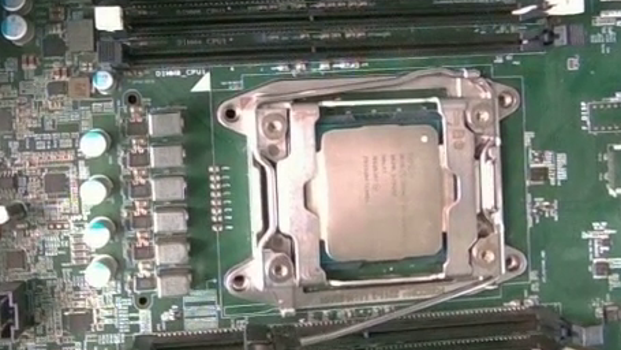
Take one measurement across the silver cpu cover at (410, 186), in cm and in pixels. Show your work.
Actual span: about 8.3 cm
Edge pixels: (251, 198), (500, 180)
Span in the image = sqrt((500 - 251)^2 + (198 - 180)^2) = 250 px
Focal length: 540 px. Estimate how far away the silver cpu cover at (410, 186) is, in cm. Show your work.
Distance from the camera = focal length * actual span / span in the image = 540 * 8.3 / 250 = 17.9 cm
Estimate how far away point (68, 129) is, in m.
0.176
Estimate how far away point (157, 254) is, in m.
0.171
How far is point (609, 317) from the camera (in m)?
0.185
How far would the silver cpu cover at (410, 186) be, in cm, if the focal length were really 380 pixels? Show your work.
Distance from the camera = focal length * actual span / span in the image = 380 * 8.3 / 250 = 12.6 cm
